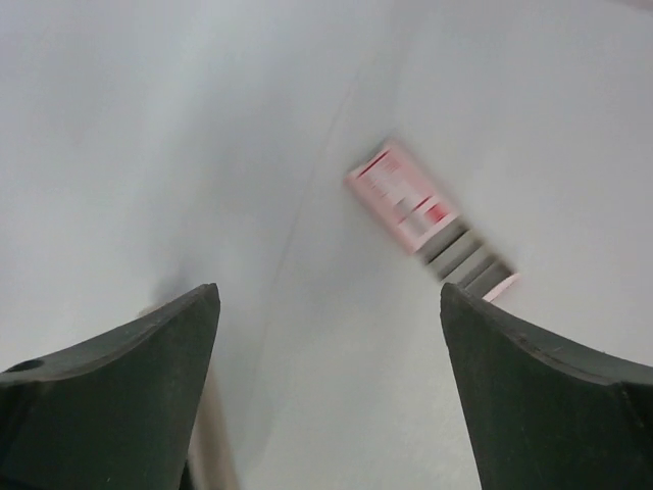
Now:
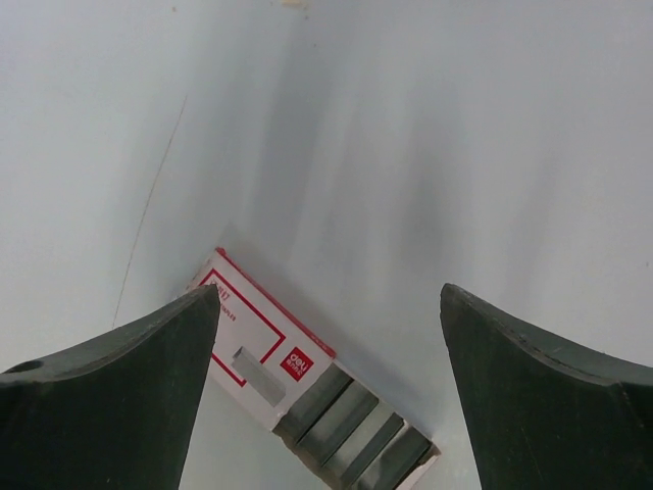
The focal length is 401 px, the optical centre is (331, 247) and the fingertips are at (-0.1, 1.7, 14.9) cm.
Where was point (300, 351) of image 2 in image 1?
[439, 206]
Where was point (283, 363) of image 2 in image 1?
[427, 212]
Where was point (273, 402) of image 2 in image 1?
[418, 234]
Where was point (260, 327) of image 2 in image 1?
[417, 188]
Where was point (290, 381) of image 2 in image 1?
[430, 223]
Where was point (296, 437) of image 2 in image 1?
[428, 259]
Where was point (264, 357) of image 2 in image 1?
[417, 207]
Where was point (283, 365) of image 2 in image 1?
[427, 213]
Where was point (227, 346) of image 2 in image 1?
[393, 196]
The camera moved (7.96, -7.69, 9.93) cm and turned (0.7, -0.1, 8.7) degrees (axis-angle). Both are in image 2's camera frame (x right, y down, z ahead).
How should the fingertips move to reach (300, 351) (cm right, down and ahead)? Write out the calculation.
Same point in image 1: (439, 206)
Lens distortion: small
Without the rotation = (439, 206) rotated by (-0.7, 0.1, -8.7) degrees = (433, 195)
Shift in y = 195 - 351 = -156 px
Pixels from centre = 195 - 247 = -52 px
Depth = (focal length × move down - pixels from centre × move ahead) / shift = (401 × (-7.69) - (-52) × 9.93) / (-156) = (-3083.69 - (-516.36)) / (-156) = -2567.33 / (-156) = 16.5 cm
Right of the camera = (x - centre x) × depth / focal length = (300 - 331) × 16.5 / 401 = -1.3 cm
Down from the camera = (y - centre y) × depth / focal length = (351 - 247) × 16.5 / 401 = 4.3 cm
Offset = (right, down, depth) - fingertips = (-1.3, 4.3, 16.5) - (-0.1, 1.7, 14.9) = (-1.2, 2.6, 1.6) cm
Would closing now pinch that exact spot? no
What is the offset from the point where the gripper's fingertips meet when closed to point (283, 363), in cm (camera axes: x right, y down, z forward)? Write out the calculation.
Same point in image 1: (427, 212)
Lens distortion: small
Without the rotation = (427, 212) rotated by (-0.7, 0.1, -8.7) degrees = (422, 203)
Shift in y = 203 - 363 = -160 px
Pixels from centre = 203 - 247 = -44 px
Depth = (focal length × move down - pixels from centre × move ahead) / shift = (401 × (-7.69) - (-44) × 9.93) / (-160) = (-3083.69 - (-436.92)) / (-160) = -2646.77 / (-160) = 16.5 cm
Right of the camera = (x - centre x) × depth / focal length = (283 - 331) × 16.5 / 401 = -2.0 cm
Down from the camera = (y - centre y) × depth / focal length = (363 - 247) × 16.5 / 401 = 4.8 cm
Offset = (right, down, depth) - fingertips = (-2.0, 4.8, 16.5) - (-0.1, 1.7, 14.9) = (-1.9, 3.1, 1.6) cm
Would closing now pinch that exact spot? no
